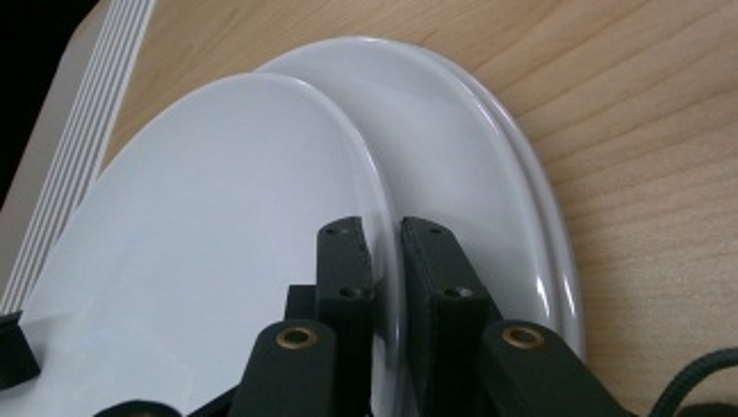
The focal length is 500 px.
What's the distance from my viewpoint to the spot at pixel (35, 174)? About 503 mm from the camera.
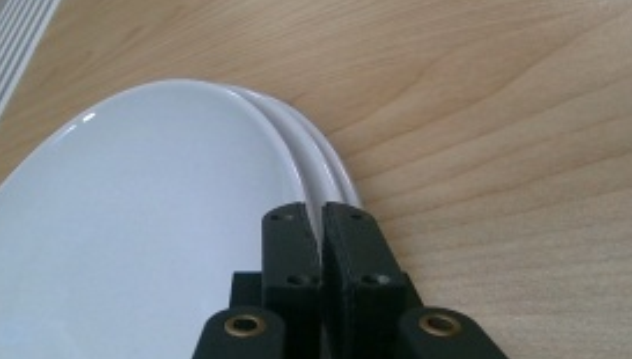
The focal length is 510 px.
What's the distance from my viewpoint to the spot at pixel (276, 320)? About 69 mm from the camera.
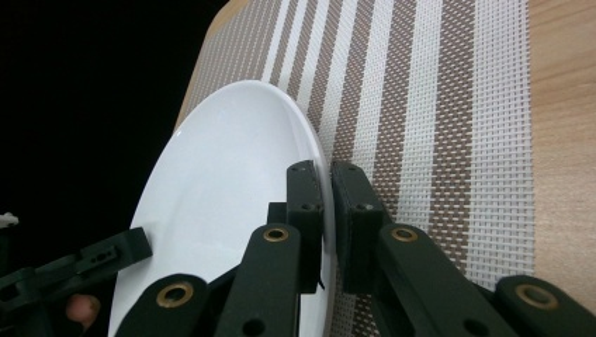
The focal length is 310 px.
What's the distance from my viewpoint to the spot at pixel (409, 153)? About 105 mm from the camera.
